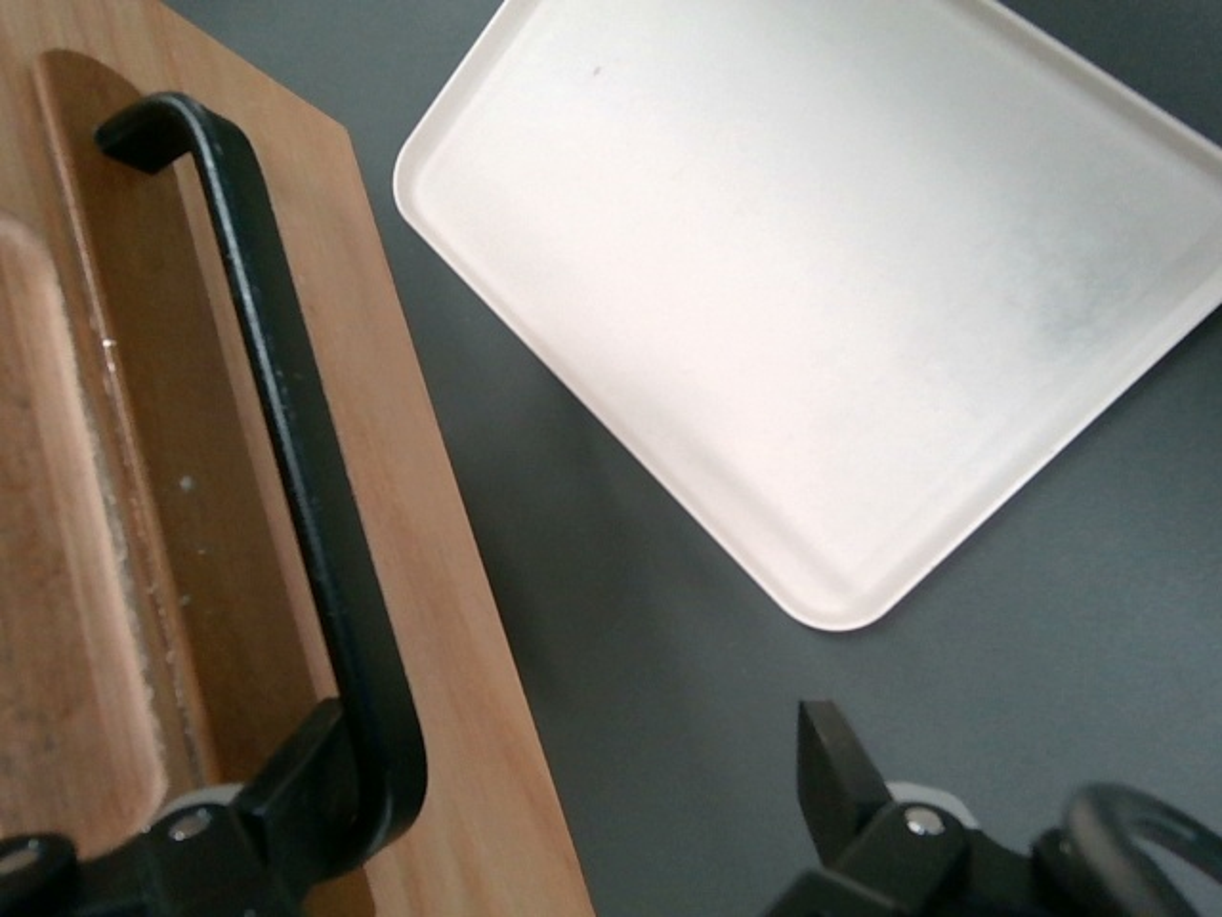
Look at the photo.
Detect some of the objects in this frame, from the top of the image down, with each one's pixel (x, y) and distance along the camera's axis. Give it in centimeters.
- white plastic tray: [842, 276]; 35.9 cm
- wooden board: [489, 837]; 18.4 cm

